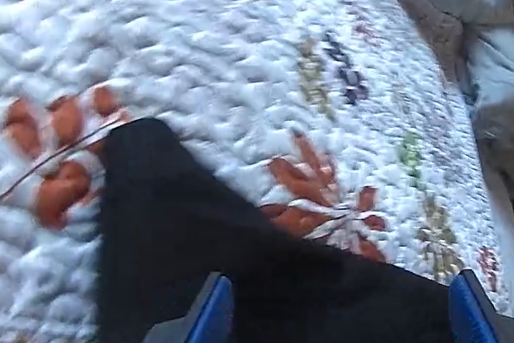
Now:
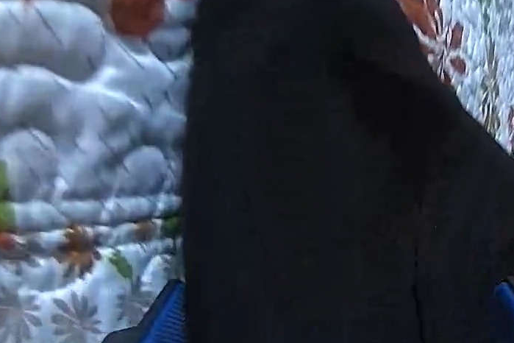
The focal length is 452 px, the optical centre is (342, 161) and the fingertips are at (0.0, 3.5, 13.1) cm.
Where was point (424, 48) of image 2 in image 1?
[320, 216]
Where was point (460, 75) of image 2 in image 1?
[380, 231]
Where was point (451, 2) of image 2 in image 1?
[355, 171]
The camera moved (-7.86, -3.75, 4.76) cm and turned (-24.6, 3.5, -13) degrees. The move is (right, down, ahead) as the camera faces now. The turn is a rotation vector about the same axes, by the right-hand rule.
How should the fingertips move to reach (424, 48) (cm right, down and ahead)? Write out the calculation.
In image 1: (320, 216)
Lens distortion: small
Corrected for the turn = (320, 216) rotated by (24.6, -3.5, 13) degrees = (301, 8)
Disparity in x = 301 - 424 = -123 px
Pixels from centre = 301 - 342 = -41 px
Depth = (focal length * move right - pixels from centre * move ahead) / disparity = (452 * (-7.86) - (-41) * 4.76) / (-123) = (-3552.72 - (-195.16)) / (-123) = -3357.56 / (-123) = 27.3 cm
Right of the camera ~ 5.2 cm
Down from the camera ~ -7.0 cm
Offset = (right, down, depth) - fingertips = (5.2, -7.0, 27.3) - (0.0, 3.5, 13.1) = (5.2, -10.5, 14.2) cm
Between the fingers? no
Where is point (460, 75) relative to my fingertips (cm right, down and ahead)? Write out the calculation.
In image 1: (380, 231)
Lens distortion: small
Corrected for the turn = (380, 231) rotated by (24.6, -3.5, 13) degrees = (358, 39)
Disparity in x = 358 - 460 = -102 px
Pixels from centre = 358 - 342 = 16 px
Depth = (focal length * move right - pixels from centre * move ahead) / disparity = (452 * (-7.86) - 16 * 4.76) / (-102) = (-3552.72 - 76.16) / (-102) = -3628.88 / (-102) = 35.6 cm
Right of the camera ~ 9.7 cm
Down from the camera ~ -7.0 cm
Offset = (right, down, depth) - fingertips = (9.7, -7.0, 35.6) - (0.0, 3.5, 13.1) = (9.7, -10.5, 22.5) cm
Between the fingers? no
